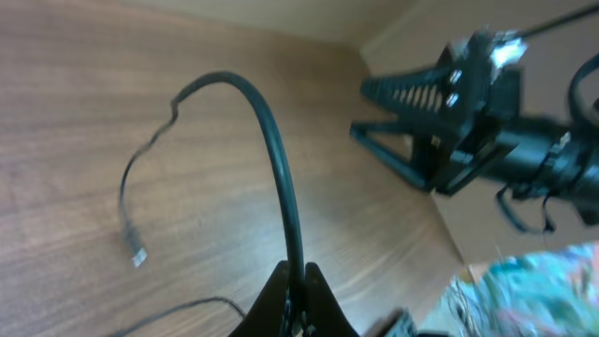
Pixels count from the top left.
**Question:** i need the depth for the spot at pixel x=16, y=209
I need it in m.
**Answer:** 0.334

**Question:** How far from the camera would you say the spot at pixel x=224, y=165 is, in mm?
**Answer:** 524

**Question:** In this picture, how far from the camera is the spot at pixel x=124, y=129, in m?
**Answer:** 0.440

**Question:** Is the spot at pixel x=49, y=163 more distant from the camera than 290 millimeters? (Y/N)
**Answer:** Y

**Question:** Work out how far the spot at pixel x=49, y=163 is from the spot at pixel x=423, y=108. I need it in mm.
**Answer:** 426

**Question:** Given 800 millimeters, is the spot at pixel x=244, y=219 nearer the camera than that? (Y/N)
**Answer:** Y

